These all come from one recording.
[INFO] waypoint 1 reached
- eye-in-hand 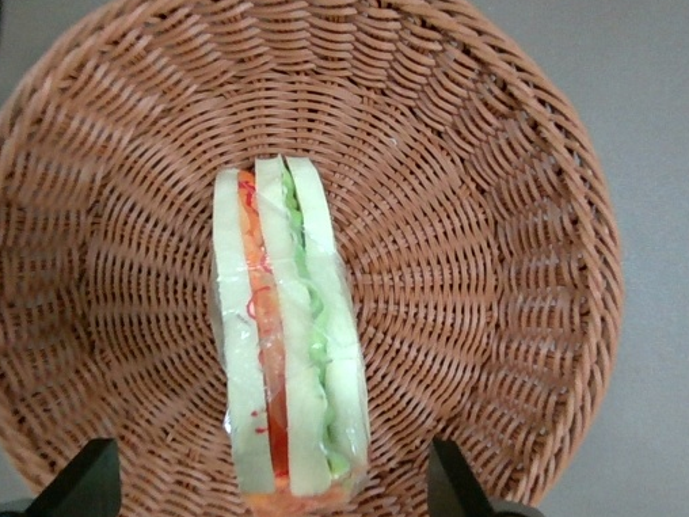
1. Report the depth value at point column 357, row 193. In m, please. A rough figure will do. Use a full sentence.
The camera sees point column 357, row 193 at a depth of 0.27 meters.
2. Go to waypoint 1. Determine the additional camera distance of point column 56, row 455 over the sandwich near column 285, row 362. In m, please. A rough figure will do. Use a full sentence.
Subtracting the depth of the sandwich near column 285, row 362 from that of point column 56, row 455 gives 0.06 meters.
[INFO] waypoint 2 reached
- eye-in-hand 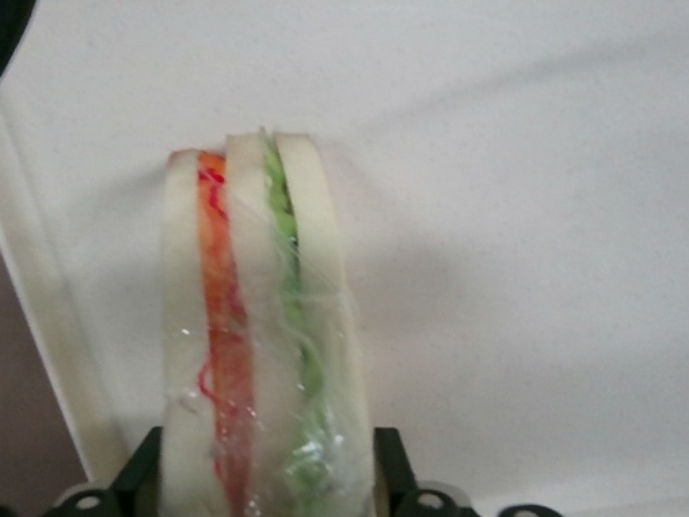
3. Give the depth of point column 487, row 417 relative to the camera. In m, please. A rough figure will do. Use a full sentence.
Seen from the camera, point column 487, row 417 lies at a depth of 0.19 meters.
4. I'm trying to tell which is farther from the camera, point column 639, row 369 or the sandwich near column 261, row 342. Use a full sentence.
From the camera's viewpoint, the farther of point column 639, row 369 and the sandwich near column 261, row 342 is point column 639, row 369.
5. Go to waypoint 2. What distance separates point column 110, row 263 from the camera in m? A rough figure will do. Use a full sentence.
The range from the camera to point column 110, row 263 is 0.18 meters.
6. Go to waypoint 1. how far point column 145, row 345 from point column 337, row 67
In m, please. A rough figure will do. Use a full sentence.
The estimated distance from point column 337, row 67 to point column 145, row 345 is 0.17 meters.
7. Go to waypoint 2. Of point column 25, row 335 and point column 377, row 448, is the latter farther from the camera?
No
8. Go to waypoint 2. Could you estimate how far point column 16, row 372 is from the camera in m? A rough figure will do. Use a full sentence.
The distance from the camera to point column 16, row 372 is 0.20 meters.
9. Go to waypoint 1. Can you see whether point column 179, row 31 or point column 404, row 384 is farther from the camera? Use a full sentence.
Seen from the camera, of point column 179, row 31 and point column 404, row 384 the further one is point column 404, row 384.
